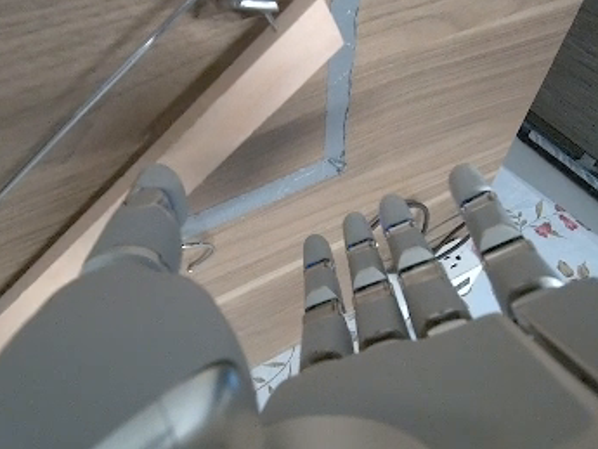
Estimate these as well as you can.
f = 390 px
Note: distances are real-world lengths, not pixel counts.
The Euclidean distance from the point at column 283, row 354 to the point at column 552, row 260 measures three hundred ninety millimetres.
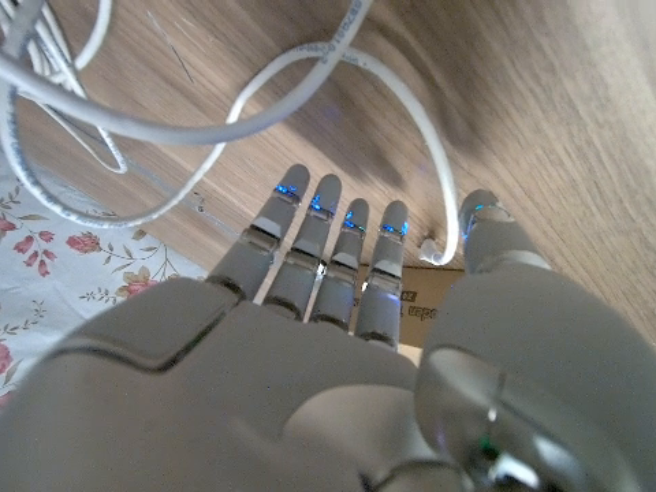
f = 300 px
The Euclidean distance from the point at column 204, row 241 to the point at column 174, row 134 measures three hundred eighty-eight millimetres.
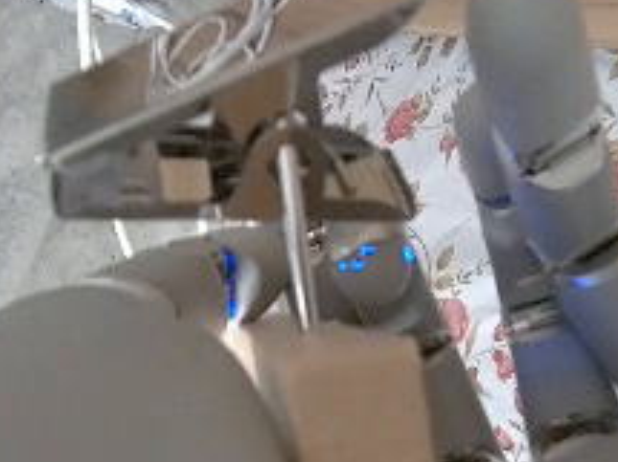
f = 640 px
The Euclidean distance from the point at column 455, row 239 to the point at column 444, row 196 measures fifty-three millimetres.
